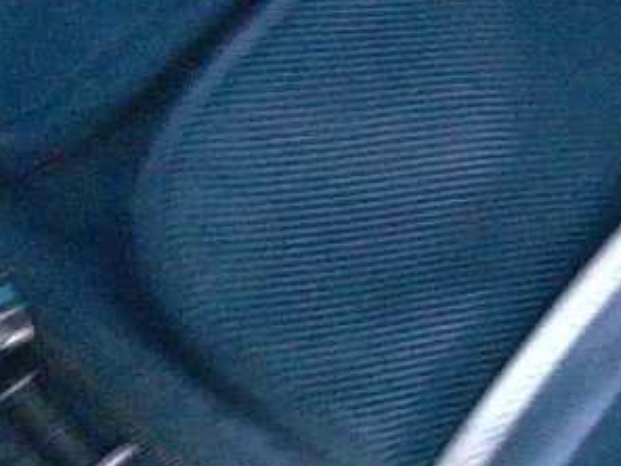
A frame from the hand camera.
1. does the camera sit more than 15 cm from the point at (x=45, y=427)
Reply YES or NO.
YES.
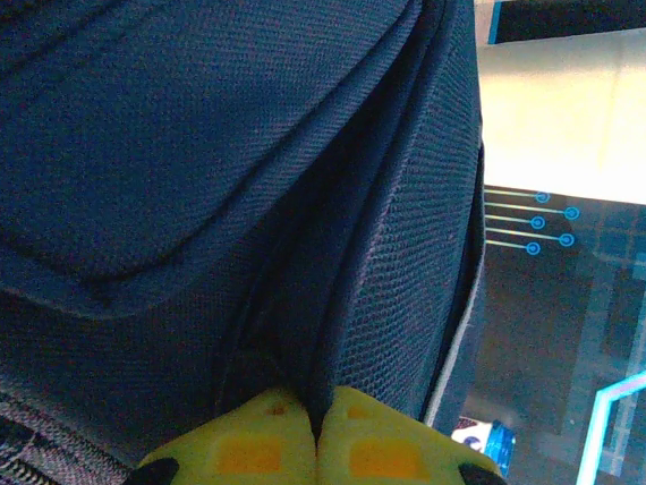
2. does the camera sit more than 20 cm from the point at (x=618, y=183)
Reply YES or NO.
YES.
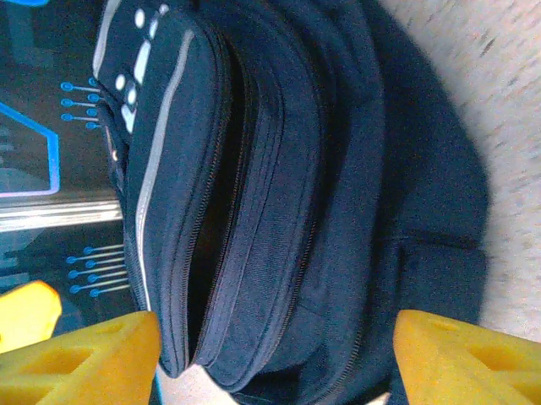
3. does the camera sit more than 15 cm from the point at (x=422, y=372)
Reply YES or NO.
NO.
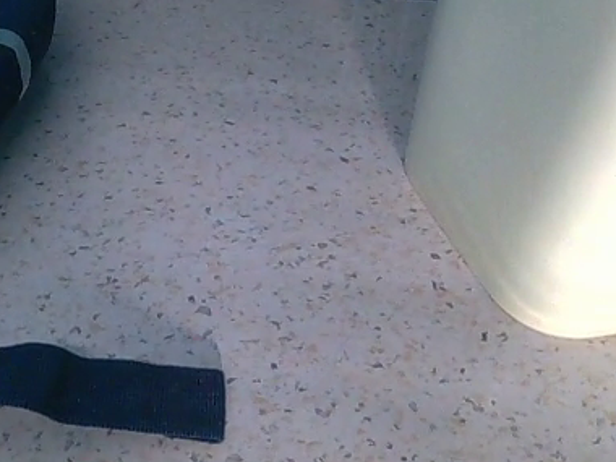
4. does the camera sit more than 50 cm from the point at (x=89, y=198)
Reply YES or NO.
NO.
